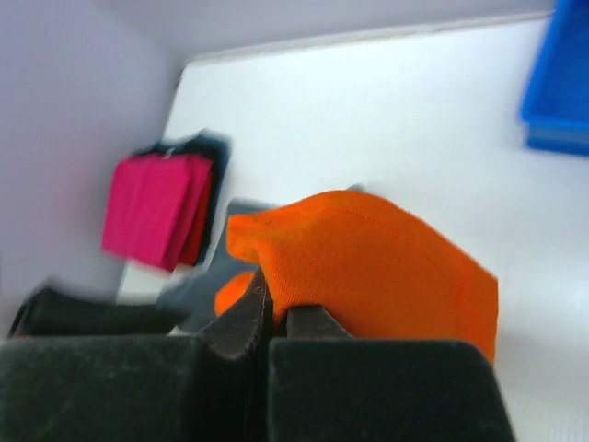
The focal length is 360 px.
> delta depth the spot at <29, 104> vs the spot at <525, 232>? Give it in cm.
roughly 25.1 cm
> Is the separation between the spot at <312, 129> and the camera under 30 cm?
no
> Find the distance between the spot at <80, 93> and the spot at <29, 104>. Give it in cm.
roughly 9.9 cm
> Along the viewing direction, how far away is the spot at <15, 67>? Give it in cm.
roughly 65.5 cm
> What depth would a depth sensor at the camera report for the spot at <232, 154>? Give it in cm.
roughly 72.8 cm
> Give the depth of the spot at <80, 93> relative to the camera. Give it in cm.
roughly 75.0 cm
> How far does the spot at <312, 129> sit from the spot at <525, 232>? Give it in cm.
roughly 36.5 cm
> Depth of the spot at <6, 248> from the viewer? Give it in cm.
roughly 69.2 cm
